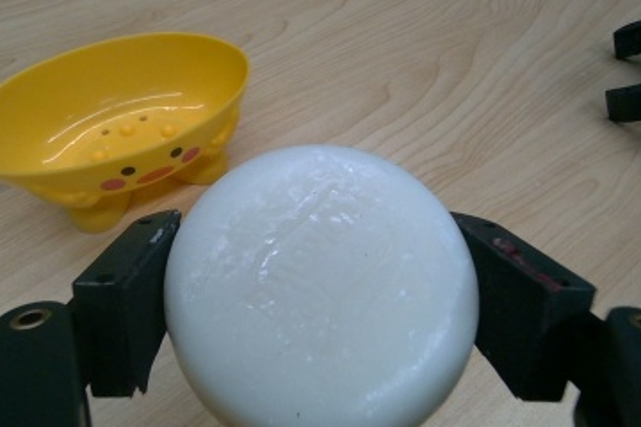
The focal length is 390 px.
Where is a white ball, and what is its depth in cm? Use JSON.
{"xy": [321, 280], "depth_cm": 7.2}
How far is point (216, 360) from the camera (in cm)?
6.9
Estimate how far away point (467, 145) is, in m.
0.243
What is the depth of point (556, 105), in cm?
26.7
